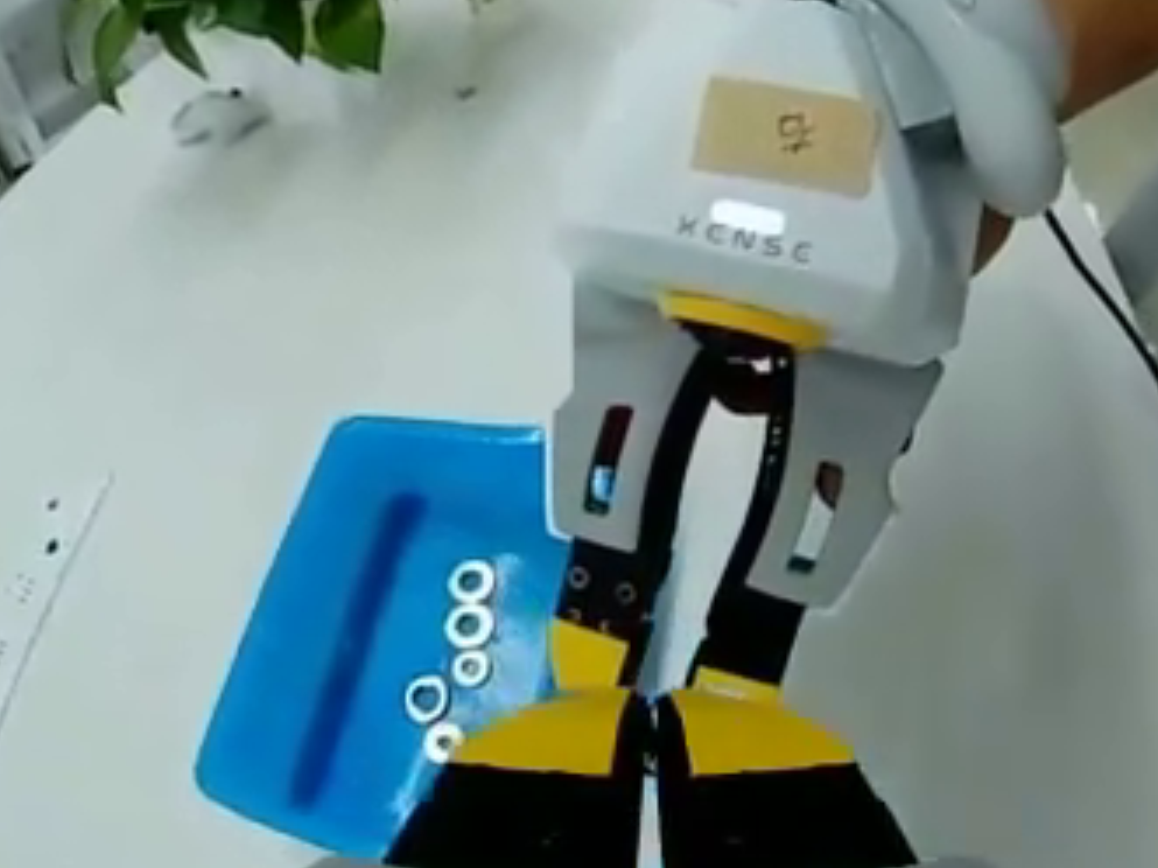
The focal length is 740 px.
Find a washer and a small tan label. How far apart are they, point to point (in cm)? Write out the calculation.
Washer: at (470, 624), depth ~ 27.6 cm
Small tan label: at (781, 134), depth ~ 10.1 cm
Gap in the image plane ~ 16.5 cm
Depth gap = 27.6 - 10.1 = 17.5 cm
Straight-line distance = sqrt(gap in the image plane**2 + depth gap**2) = sqrt(16.5**2 + 17.5**2) = 24.1 cm
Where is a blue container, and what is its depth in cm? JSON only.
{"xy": [316, 754], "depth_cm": 23.6}
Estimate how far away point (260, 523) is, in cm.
32.0
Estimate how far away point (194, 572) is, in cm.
30.2
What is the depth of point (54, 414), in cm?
38.7
